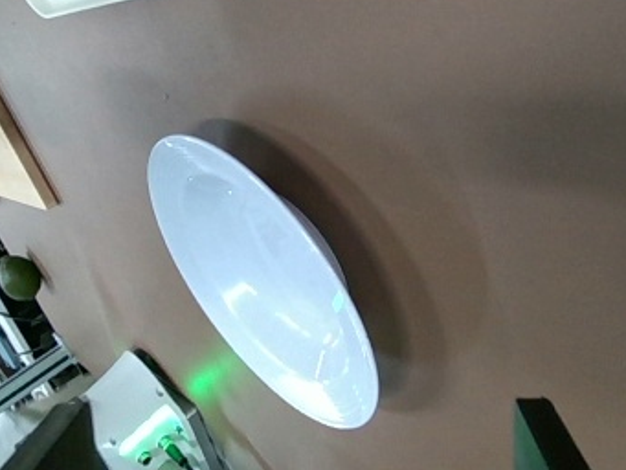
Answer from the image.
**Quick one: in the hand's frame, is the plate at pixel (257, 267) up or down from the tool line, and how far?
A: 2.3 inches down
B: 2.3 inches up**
A: 2.3 inches down

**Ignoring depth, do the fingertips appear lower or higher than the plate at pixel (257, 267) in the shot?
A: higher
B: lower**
B: lower

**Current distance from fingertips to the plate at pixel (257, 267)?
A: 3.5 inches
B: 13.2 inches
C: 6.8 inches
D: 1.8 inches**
B: 13.2 inches

